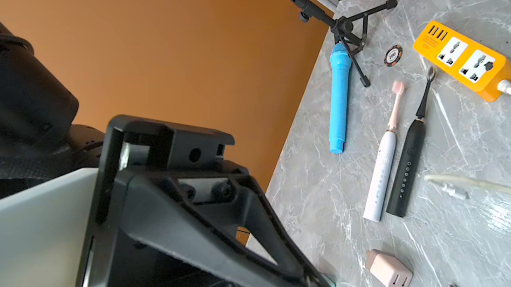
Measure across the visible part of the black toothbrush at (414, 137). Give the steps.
Actual size: about 22.0 cm
Edges: (395, 215), (432, 66)
Size in pixels = sqrt((432 - 395)^2 + (215 - 66)^2) = 154 px
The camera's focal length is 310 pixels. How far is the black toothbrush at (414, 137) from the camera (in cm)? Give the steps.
Depth = focal length * actual size / size in pixels = 310 * 22.0 / 154 = 44.3 cm
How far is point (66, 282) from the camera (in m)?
0.135
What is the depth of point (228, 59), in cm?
78.5
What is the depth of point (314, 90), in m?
0.793
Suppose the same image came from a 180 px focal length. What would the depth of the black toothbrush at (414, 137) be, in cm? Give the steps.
Depth = focal length * actual size / size in pixels = 180 * 22.0 / 154 = 25.7 cm
